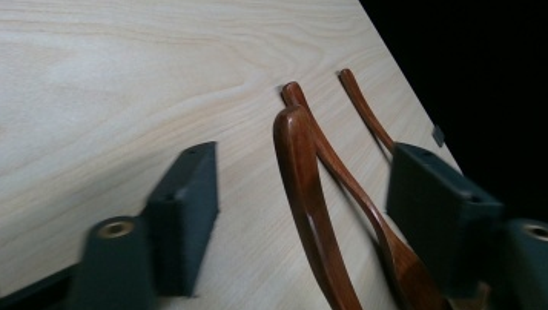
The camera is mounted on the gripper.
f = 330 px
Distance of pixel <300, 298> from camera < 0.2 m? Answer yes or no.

yes

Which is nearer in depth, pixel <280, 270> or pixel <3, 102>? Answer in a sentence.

That's pixel <3, 102>.

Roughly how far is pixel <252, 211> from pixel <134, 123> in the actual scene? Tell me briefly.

About 0.061 m, straight-line.

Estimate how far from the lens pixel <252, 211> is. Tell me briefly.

Roughly 0.147 m.

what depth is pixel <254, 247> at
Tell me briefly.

0.140 m, roughly.

